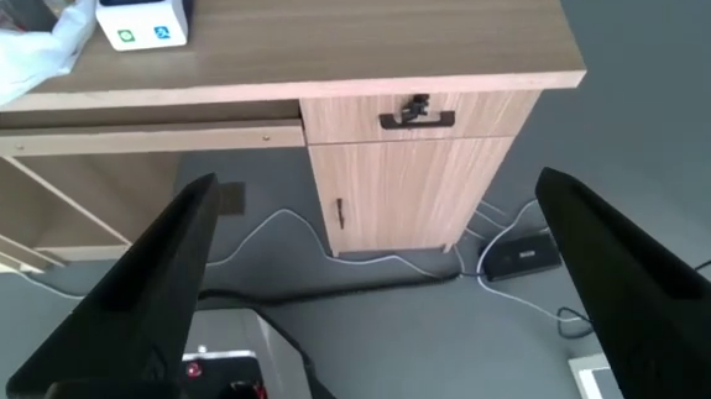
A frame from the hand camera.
The scanner at pixel (146, 19) is at a depth of 19 inches.
Between point (585, 381) and point (367, 47), the one more in the foreground is point (367, 47).
The camera is separated from point (510, 334) by 42 inches.
In camera coordinates, point (466, 98) has a depth of 21 inches.
The camera depth at point (663, 193) is 49 inches.
Point (401, 376) is at a depth of 40 inches.
In this image, the depth of point (95, 232) is roughly 41 inches.
The direct distance between point (367, 47) and point (663, 193) works out to 47 inches.
